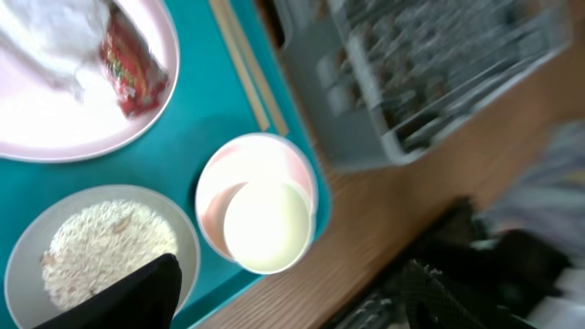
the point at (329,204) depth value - 13.9 inches
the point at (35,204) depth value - 9.1 inches
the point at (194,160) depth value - 11.4 inches
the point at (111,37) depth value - 9.0 inches
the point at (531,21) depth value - 20.6 inches
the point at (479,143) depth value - 21.1 inches
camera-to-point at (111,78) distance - 10.0 inches
